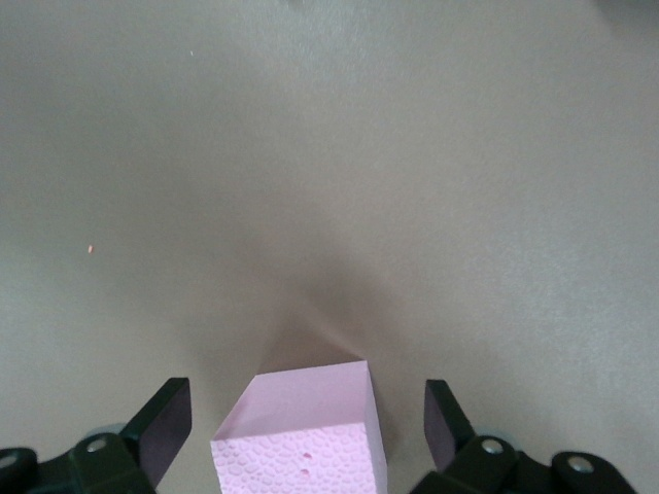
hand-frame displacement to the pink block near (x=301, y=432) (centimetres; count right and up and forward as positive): -0.1, -0.3, -1.9
